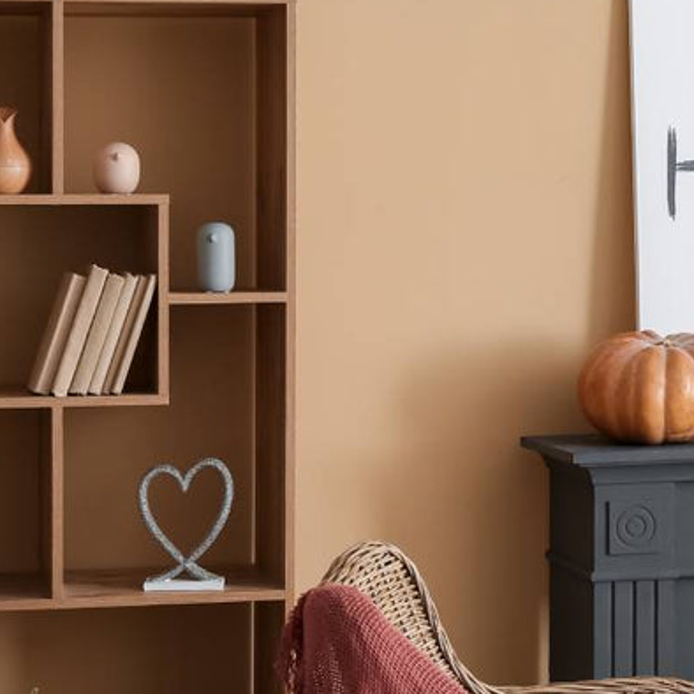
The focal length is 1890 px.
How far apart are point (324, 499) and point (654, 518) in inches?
25.0

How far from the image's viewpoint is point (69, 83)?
348 cm

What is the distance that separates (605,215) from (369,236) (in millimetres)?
466

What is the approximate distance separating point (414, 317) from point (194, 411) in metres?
0.45

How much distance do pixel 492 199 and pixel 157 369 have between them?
76 centimetres

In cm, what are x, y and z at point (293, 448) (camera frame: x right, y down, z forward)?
(-9, 18, 330)

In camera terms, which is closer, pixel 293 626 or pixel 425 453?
pixel 293 626

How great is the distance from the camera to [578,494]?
11.2 feet

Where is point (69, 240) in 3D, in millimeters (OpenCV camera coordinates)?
(-511, -196, 3502)

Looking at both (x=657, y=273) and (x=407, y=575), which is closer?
(x=407, y=575)

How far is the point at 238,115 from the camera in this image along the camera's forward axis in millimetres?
3541

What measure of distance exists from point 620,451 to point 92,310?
37.6 inches

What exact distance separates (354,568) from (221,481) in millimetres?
774

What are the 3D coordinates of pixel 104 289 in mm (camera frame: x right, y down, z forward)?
(-415, -98, 3258)

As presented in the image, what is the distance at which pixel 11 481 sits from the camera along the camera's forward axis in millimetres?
3508

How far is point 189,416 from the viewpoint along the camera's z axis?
355 centimetres

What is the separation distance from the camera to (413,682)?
2.57 m

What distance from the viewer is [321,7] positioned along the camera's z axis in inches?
140

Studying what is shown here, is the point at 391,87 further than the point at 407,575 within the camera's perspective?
Yes

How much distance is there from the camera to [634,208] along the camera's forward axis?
362cm

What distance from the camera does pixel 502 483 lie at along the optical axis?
364 centimetres
